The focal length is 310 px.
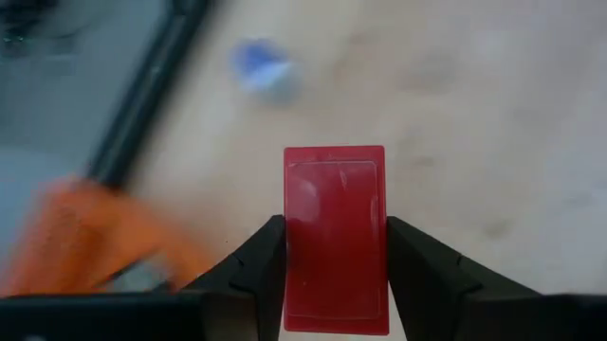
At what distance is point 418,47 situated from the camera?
19.5 centimetres

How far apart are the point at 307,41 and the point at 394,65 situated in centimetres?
6.5

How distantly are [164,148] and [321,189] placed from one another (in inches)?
7.49

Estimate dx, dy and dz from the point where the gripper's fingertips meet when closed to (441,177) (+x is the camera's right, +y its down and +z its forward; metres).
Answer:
(0.069, -0.017, 0.070)

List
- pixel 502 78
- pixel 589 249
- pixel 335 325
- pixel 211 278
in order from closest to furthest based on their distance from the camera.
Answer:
1. pixel 211 278
2. pixel 335 325
3. pixel 589 249
4. pixel 502 78

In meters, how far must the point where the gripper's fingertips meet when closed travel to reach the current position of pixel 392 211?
0.086

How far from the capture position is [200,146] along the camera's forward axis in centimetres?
23.6

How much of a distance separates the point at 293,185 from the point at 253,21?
18.7cm

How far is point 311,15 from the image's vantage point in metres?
0.223

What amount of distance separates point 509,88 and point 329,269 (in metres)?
0.156

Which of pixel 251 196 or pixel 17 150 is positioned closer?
pixel 251 196

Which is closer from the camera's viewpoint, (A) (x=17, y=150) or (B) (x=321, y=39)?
(B) (x=321, y=39)

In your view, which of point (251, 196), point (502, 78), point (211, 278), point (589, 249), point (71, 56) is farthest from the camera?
point (71, 56)

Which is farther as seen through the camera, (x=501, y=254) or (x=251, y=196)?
(x=251, y=196)

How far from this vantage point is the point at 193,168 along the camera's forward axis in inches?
9.25

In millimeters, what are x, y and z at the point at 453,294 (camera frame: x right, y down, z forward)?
(30, 24, 61)

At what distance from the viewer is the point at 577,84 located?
165mm

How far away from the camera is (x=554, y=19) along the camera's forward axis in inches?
6.81

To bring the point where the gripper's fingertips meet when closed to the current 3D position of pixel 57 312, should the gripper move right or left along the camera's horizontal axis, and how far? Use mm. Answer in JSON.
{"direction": "left", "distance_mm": 39}

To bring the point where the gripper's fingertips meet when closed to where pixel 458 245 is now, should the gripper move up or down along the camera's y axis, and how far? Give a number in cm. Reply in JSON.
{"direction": "down", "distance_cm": 2.1}

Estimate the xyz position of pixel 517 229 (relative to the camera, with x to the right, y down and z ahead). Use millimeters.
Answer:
(113, 30, 163)

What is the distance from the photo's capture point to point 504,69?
177 millimetres

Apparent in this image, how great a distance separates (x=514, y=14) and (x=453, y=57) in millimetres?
41

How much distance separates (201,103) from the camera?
242 mm

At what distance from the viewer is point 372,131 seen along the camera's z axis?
19.6cm

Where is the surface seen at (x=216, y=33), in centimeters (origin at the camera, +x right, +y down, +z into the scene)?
(-7.2, -11.4, 24.8)

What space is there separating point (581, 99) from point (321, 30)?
0.528 feet
